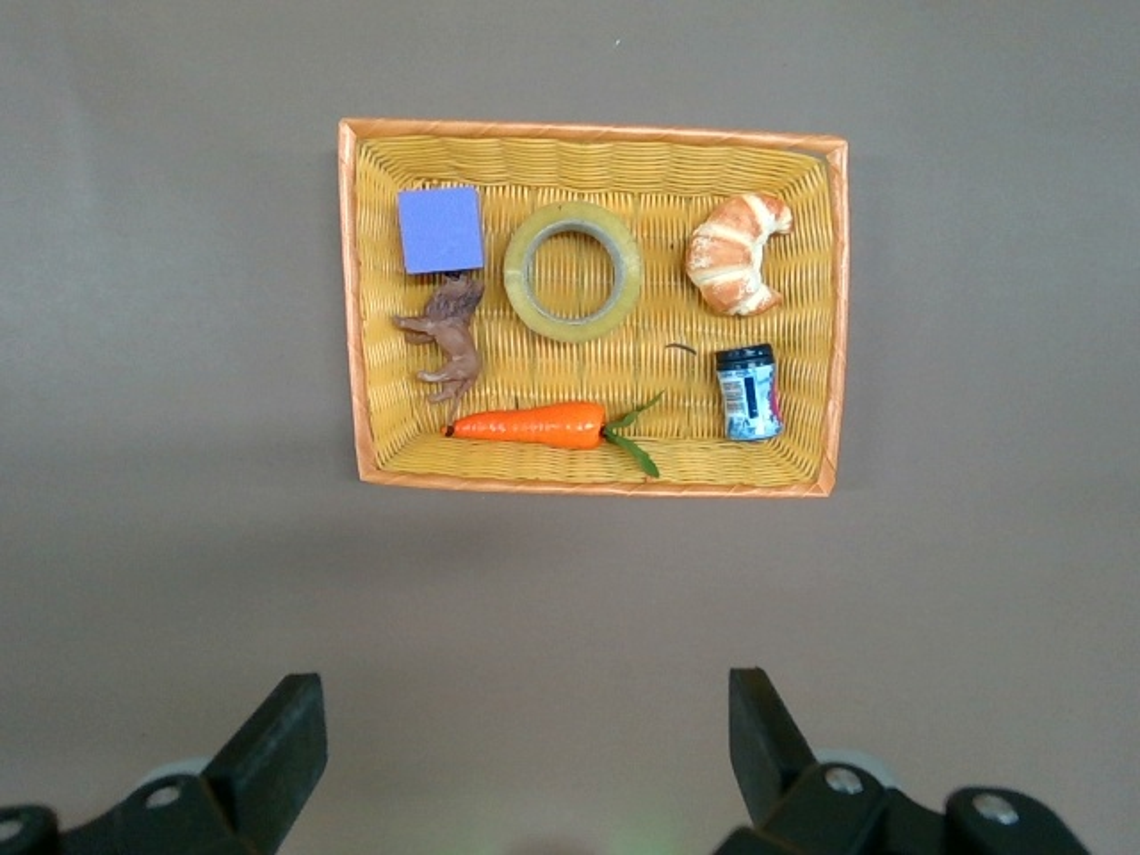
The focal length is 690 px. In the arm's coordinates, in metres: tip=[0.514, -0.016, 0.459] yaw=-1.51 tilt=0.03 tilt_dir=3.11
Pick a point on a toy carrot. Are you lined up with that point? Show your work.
Toy carrot: at (563, 426)
Where the gripper would land: (557, 428)
Error right in the picture ≈ 0.005 m
Error up in the picture ≈ 0.002 m
Picture right, in the arm's axes = (cos(yaw), sin(yaw)) = (cos(-1.51), sin(-1.51)) = (0.061, -0.998)
Picture up, in the arm's axes = (-sin(yaw), cos(yaw)) = (0.998, 0.061)
Move = error right · picture right + error up · picture up = 0.005 · (0.061, -0.998) + 0.002 · (0.998, 0.061) = (0.002, -0.005) m
Target = tip + move = (0.514, -0.016) + (0.002, -0.005) = (0.516, -0.021) m
Length of the move = √(0.002² + (-0.005)²) = 0.005 m
Lined up (within 0.02 m)? 0.005 < 0.02, so yes
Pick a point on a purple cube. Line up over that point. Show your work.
Purple cube: at (440, 232)
Where the gripper would land: (557, 428)
Error right in the picture ≈ -0.086 m
Error up in the picture ≈ 0.158 m
Picture right, in the arm's axes = (cos(yaw), sin(yaw)) = (cos(-1.51), sin(-1.51)) = (0.061, -0.998)
Picture up, in the arm's axes = (-sin(yaw), cos(yaw)) = (0.998, 0.061)
Move = error right · picture right + error up · picture up = -0.086 · (0.061, -0.998) + 0.158 · (0.998, 0.061) = (0.152, 0.095) m
Target = tip + move = (0.514, -0.016) + (0.152, 0.095) = (0.666, 0.079) m
Length of the move = √(0.152² + 0.095²) = 0.179 m
Lined up before the move (within 0.02 m)? 0.179 ≥ 0.02, so no
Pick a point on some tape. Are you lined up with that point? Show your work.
Tape: at (588, 218)
Where the gripper would land: (557, 428)
Error right in the picture ≈ 0.028 m
Error up in the picture ≈ 0.171 m
Picture right, in the arm's axes = (cos(yaw), sin(yaw)) = (cos(-1.51), sin(-1.51)) = (0.061, -0.998)
Picture up, in the arm's axes = (-sin(yaw), cos(yaw)) = (0.998, 0.061)
Move = error right · picture right + error up · picture up = 0.028 · (0.061, -0.998) + 0.171 · (0.998, 0.061) = (0.172, -0.018) m
Target = tip + move = (0.514, -0.016) + (0.172, -0.018) = (0.686, -0.034) m
Length of the move = √(0.172² + (-0.018)²) = 0.173 m
Lined up (within 0.02 m)? 0.173 ≥ 0.02, so no
